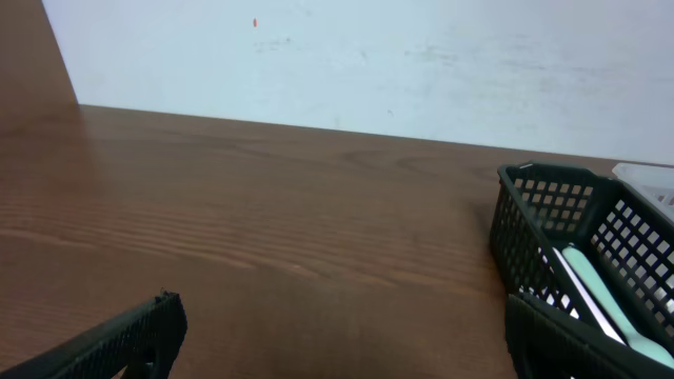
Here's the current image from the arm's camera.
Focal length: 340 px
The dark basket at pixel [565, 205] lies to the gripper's right.
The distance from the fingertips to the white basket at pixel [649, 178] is 0.444 m.
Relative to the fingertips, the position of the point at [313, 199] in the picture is higher.
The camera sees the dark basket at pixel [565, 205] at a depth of 0.367 m.
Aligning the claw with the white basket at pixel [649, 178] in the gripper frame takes 0.342 m right and 0.080 m down.
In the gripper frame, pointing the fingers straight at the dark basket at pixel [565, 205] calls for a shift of 0.245 m right and 0.105 m down.
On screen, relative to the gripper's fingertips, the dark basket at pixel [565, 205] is higher.
